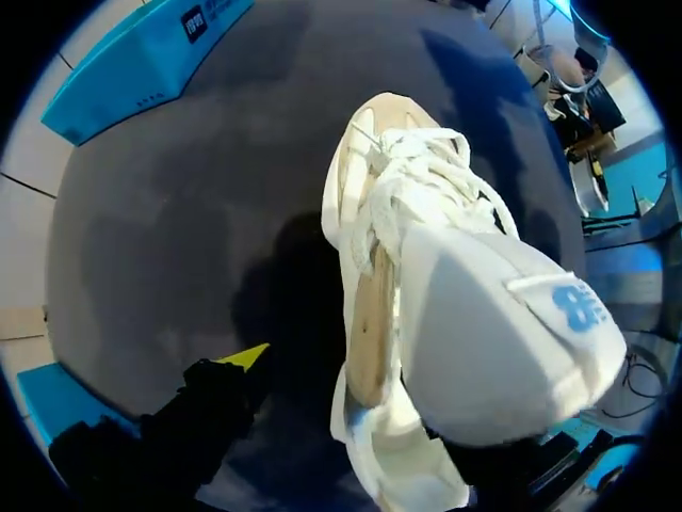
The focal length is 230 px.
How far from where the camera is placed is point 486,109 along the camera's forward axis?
209mm

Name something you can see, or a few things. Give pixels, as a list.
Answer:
- lifted tongue [501, 353]

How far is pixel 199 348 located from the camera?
0.15m

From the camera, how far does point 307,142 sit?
179mm

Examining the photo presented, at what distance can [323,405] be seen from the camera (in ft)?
0.53

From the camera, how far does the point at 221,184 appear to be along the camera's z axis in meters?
0.17

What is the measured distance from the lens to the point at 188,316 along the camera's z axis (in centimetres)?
15.6

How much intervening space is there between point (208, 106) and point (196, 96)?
0.04 meters

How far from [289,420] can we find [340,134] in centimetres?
25.7

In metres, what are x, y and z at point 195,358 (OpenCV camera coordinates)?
(-0.124, 0.084, 0.153)

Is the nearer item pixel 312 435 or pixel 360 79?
pixel 312 435

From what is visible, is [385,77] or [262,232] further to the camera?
[385,77]

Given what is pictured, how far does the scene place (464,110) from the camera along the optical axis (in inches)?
7.97

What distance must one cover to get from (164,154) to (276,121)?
0.13 meters

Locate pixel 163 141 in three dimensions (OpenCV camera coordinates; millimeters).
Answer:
(-194, -133, 166)

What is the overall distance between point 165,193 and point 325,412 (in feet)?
0.81

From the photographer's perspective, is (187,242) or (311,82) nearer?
(187,242)

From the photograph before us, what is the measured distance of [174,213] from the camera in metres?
0.16
